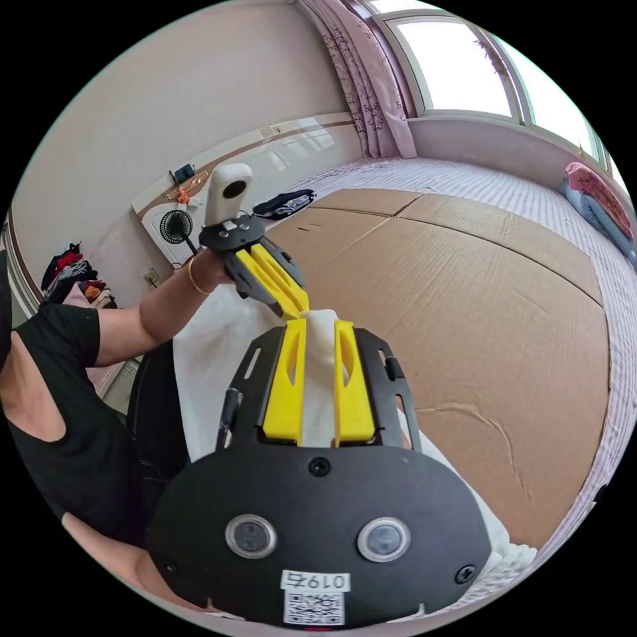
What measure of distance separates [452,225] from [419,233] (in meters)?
0.162

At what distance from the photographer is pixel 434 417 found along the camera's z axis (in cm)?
24.4

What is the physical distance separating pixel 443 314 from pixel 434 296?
6.0cm

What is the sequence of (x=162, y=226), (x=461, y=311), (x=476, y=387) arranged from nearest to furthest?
(x=476, y=387), (x=461, y=311), (x=162, y=226)

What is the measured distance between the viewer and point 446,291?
391mm

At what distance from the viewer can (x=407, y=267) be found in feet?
1.603

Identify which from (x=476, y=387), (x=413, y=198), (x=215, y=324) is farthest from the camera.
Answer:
(x=413, y=198)

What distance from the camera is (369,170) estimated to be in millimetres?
1587

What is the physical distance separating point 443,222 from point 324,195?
1083mm

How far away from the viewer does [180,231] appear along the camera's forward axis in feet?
3.771

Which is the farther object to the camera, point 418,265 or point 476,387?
point 418,265

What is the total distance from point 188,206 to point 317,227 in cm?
158.3

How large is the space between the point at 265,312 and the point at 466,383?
0.516 metres

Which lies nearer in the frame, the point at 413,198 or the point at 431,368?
the point at 431,368

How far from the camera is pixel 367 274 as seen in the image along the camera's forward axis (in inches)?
20.66

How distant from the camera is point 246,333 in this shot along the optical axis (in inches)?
20.52

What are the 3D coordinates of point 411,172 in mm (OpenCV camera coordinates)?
(881, -1400, 1273)

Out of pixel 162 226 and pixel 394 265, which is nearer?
pixel 394 265

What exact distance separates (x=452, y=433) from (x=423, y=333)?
201mm

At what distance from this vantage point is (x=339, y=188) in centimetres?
139.4

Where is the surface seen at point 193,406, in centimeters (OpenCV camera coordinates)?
(-34.0, 23.0, 42.2)

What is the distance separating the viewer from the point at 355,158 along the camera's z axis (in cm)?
217.0

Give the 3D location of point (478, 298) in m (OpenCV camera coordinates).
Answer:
(0.384, -0.058, 0.342)
